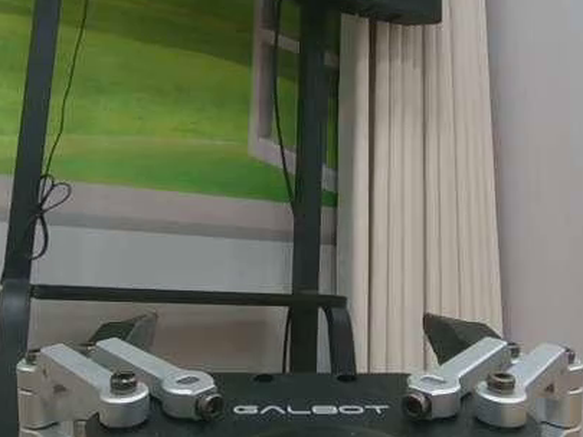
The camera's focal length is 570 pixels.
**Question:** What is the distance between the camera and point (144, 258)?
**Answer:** 1.078 meters

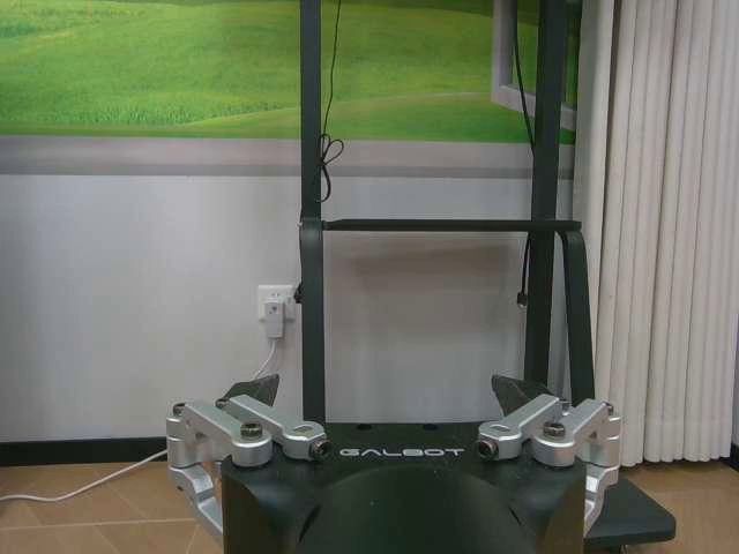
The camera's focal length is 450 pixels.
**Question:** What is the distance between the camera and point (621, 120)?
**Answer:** 0.966 meters

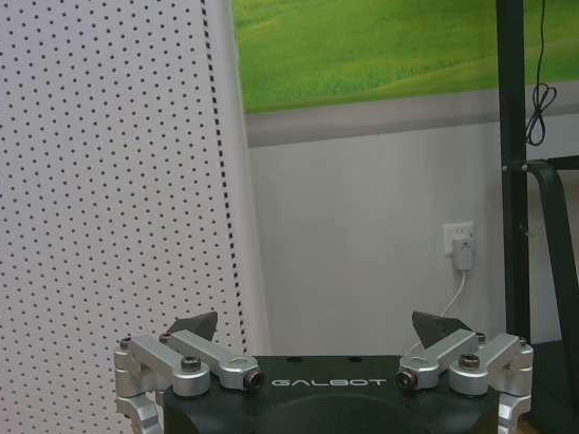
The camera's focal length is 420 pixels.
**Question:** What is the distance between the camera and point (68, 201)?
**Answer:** 0.550 meters

